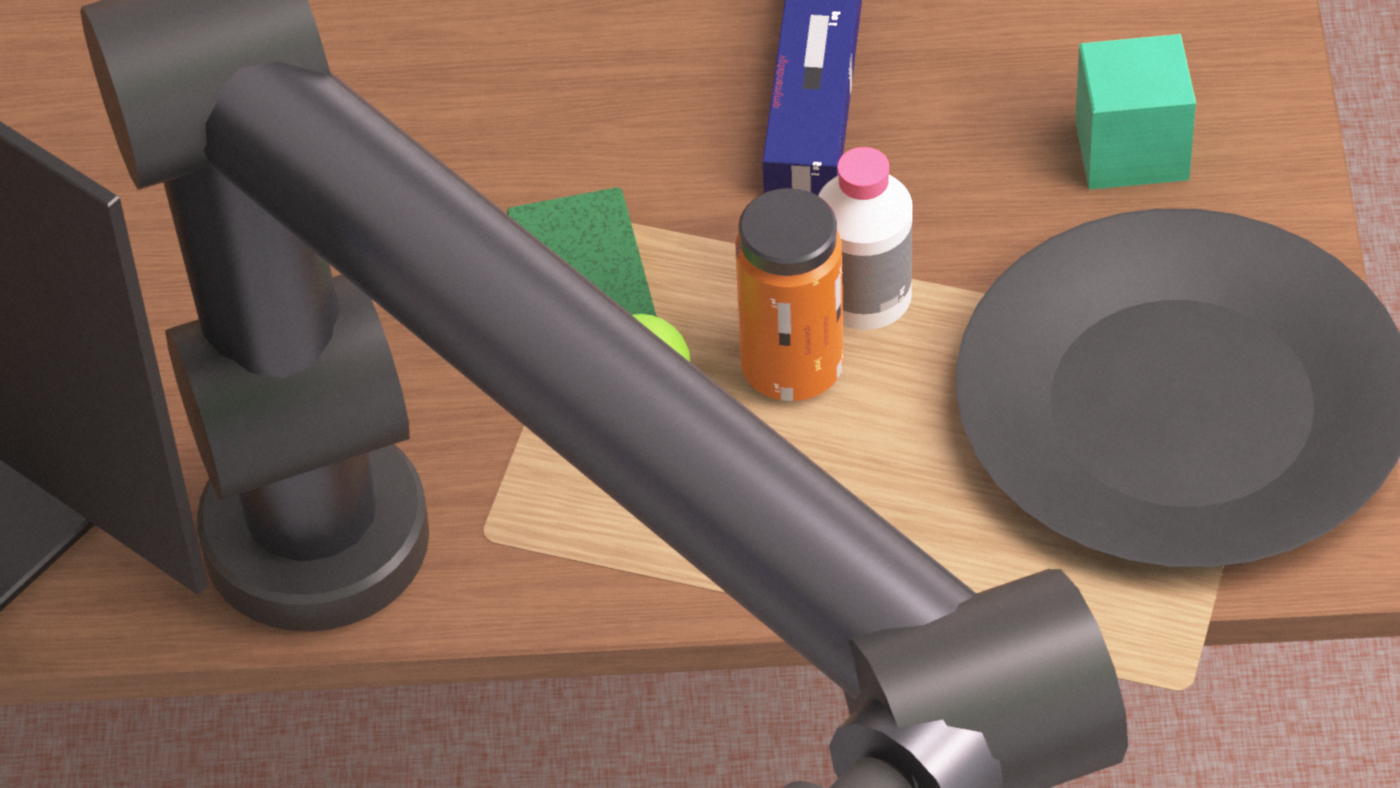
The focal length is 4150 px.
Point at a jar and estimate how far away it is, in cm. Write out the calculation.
Pixel: (789, 294)
Edges: (737, 295), (841, 293)
Size in pixels = √((841 - 737)² + (295 - 293)²) = 104 px
Real size ≈ 6.1 cm
Depth = focal length · real size / size in pixels = 4150 · 6.1 / 104 = 243.4 cm
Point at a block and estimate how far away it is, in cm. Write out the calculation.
Pixel: (1135, 111)
Edges: (1128, 39), (1142, 184)
Size in pixels = √((1142 - 1128)² + (184 - 39)²) = 146 px
Real size ≈ 9.1 cm
Depth = focal length · real size / size in pixels = 4150 · 9.1 / 146 = 258.7 cm
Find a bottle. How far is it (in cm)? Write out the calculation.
Pixel: (872, 239)
Edges: (841, 243), (911, 230)
Size in pixels = √((911 - 841)² + (243 - 230)²) = 71 px
Real size ≈ 4.3 cm
Depth = focal length · real size / size in pixels = 4150 · 4.3 / 71 = 251.3 cm
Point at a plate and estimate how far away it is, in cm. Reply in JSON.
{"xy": [1182, 387], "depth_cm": 247.2}
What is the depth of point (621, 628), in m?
2.387
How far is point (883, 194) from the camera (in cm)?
244.4
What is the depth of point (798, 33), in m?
2.620
